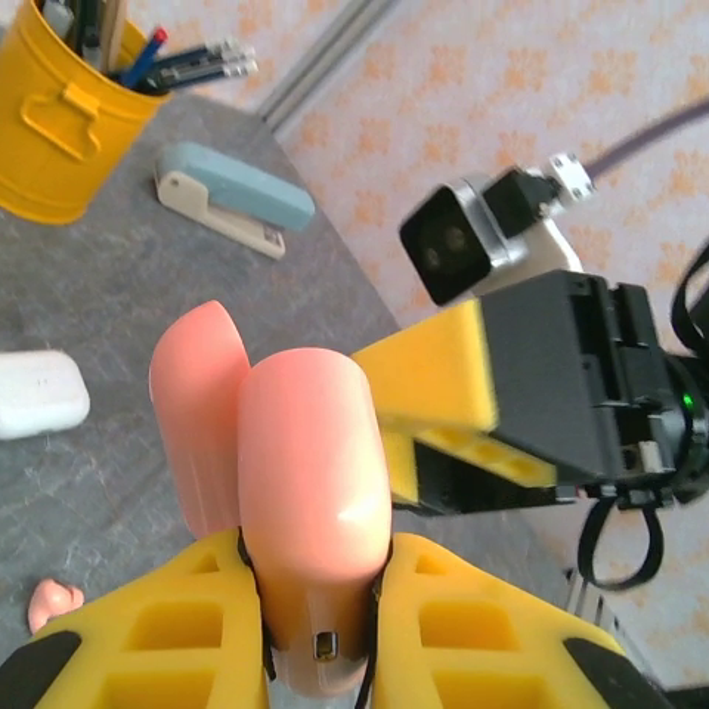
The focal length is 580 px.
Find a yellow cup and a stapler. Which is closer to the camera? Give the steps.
Yellow cup: pixel (45, 132), depth ≈ 33.0 cm
Stapler: pixel (211, 188), depth ≈ 49.8 cm
Depths: 33.0 < 49.8
Answer: yellow cup
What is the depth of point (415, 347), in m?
0.152
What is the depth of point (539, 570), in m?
0.625
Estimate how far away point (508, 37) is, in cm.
67.4
